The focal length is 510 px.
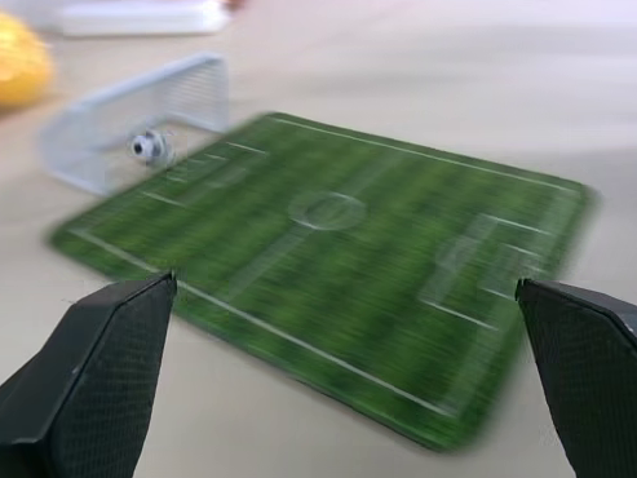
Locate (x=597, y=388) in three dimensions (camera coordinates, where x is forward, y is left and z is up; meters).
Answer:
(0.075, -0.041, -0.022)

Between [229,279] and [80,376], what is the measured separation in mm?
164

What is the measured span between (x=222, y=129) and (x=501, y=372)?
25.8 cm

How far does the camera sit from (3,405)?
0.193 ft

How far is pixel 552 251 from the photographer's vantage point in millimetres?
230

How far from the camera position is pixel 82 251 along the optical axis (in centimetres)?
25.0

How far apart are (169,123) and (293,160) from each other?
0.11 m

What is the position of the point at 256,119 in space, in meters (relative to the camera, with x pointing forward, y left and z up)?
(0.373, 0.045, 0.087)

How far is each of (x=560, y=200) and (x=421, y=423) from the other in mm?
161

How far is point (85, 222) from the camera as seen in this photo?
0.27 m

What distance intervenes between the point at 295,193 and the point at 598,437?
22.6cm

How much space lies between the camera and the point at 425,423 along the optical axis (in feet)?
0.52

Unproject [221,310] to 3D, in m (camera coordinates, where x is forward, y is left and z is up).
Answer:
(0.209, 0.040, -0.030)

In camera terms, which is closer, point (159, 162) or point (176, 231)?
point (176, 231)

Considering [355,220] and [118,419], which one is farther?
[355,220]

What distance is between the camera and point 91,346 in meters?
0.07

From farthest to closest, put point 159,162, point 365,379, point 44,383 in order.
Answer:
point 159,162, point 365,379, point 44,383

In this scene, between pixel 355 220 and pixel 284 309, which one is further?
pixel 355 220

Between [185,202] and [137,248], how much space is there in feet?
0.15

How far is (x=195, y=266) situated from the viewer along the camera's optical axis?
23.5 cm

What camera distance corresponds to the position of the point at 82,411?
62 mm

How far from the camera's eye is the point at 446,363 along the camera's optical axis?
178mm

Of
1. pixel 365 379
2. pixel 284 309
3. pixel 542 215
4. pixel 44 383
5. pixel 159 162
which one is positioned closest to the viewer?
pixel 44 383
